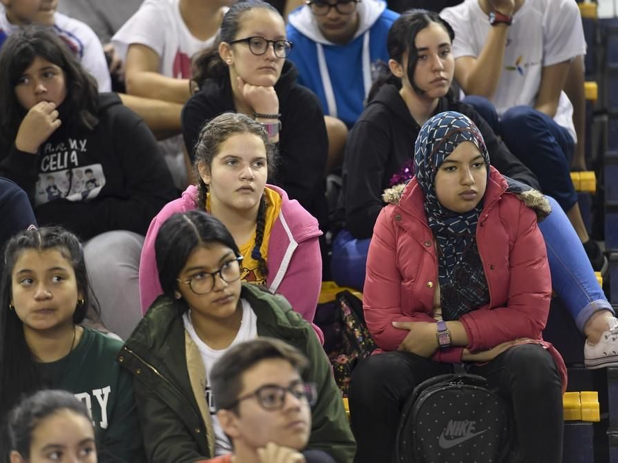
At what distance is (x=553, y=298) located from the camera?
6409mm

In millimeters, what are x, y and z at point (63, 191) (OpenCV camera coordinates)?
(-786, -129, 7107)

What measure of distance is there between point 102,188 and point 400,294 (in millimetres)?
1485

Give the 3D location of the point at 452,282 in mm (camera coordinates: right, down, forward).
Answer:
(382, 135, 5886)

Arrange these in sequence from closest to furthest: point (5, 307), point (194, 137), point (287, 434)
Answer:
1. point (287, 434)
2. point (5, 307)
3. point (194, 137)

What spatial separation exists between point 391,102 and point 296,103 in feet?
1.03

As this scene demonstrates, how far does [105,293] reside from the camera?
6532mm

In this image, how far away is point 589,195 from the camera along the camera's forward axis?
787 cm

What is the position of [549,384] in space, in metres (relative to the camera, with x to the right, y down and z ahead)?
(0.59, 0.37, 5.40)

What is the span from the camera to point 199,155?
19.9 feet

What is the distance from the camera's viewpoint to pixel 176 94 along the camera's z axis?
8102 mm

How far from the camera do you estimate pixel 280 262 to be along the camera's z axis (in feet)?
19.5

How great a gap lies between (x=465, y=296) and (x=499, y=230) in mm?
201

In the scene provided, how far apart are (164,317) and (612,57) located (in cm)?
467

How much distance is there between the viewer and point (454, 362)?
5859mm

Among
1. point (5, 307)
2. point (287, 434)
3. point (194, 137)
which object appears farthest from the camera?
point (194, 137)

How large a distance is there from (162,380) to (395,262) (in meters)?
1.04

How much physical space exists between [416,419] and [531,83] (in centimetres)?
290

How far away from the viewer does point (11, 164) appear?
695 cm

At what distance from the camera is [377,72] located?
25.4 feet

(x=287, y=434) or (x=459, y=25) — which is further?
(x=459, y=25)

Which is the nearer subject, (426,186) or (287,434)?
(287,434)
